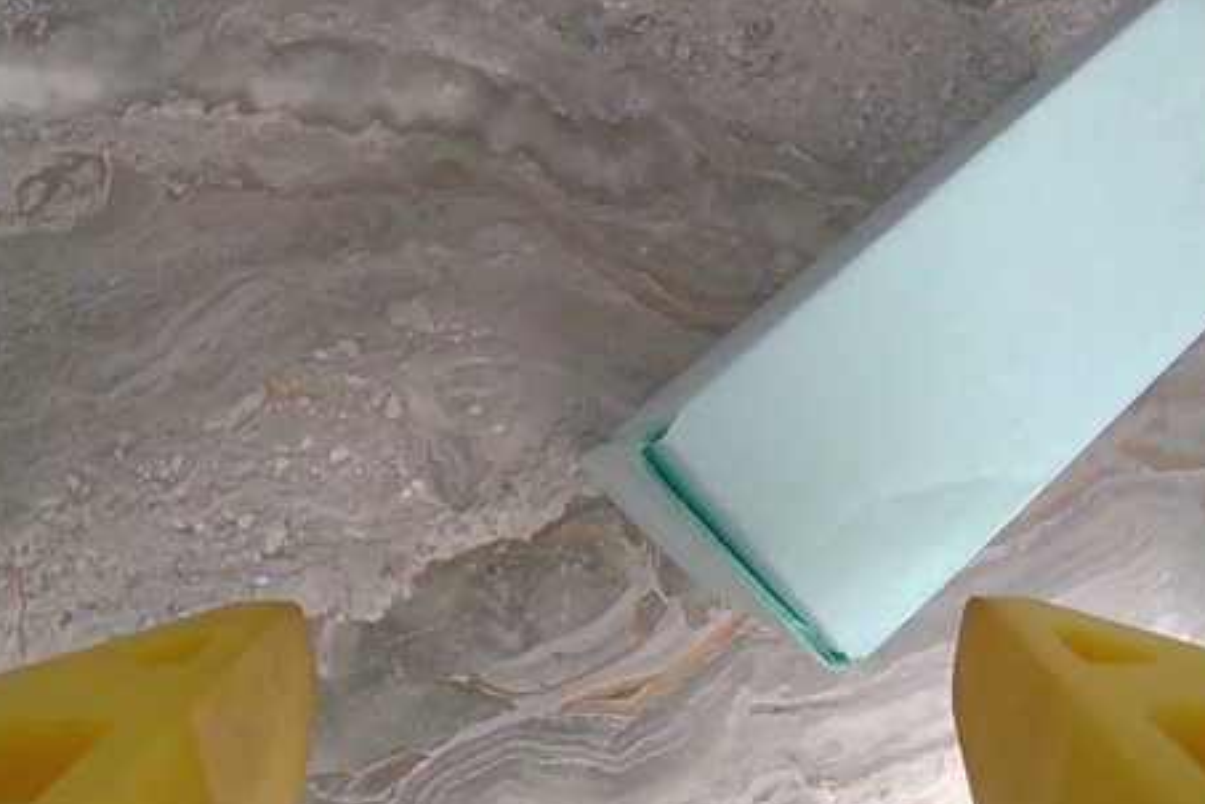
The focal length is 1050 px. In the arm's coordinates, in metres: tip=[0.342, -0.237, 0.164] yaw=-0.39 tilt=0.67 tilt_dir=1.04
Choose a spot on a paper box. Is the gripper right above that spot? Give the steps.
Paper box: at (1057, 270)
Where the gripper would land: (561, 568)
Offset right in the picture ≈ 0.065 m
Offset up in the picture ≈ 0.046 m
Picture right, in the arm's axes = (cos(yaw), sin(yaw)) = (cos(-0.39), sin(-0.39)) = (0.925, -0.380)
Picture up, in the arm's axes = (-sin(yaw), cos(yaw)) = (0.380, 0.925)
Move = offset right * picture right + offset up * picture up = 0.065 * (0.925, -0.380) + 0.046 * (0.380, 0.925) = (0.078, 0.018) m
Goal = tip + move = (0.342, -0.237) + (0.078, 0.018) = (0.420, -0.219) m
Distance to move = sqrt(0.078^2 + 0.018^2) = 0.080 m
Lined up (within 0.02 m)? 0.080 >= 0.02, so no
